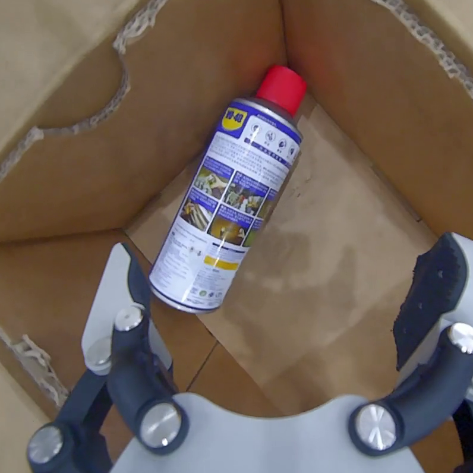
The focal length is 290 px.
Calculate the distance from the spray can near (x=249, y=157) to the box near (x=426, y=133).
Approximately 11.0 centimeters.

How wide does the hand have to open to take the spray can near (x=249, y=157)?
About 6.1 centimeters.

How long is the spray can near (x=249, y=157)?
I make the spray can near (x=249, y=157) about 19.7 centimeters.

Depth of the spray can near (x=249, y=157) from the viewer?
Depth: 19.6 centimeters.

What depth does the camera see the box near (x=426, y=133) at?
Somewhere near 14.1 centimeters.

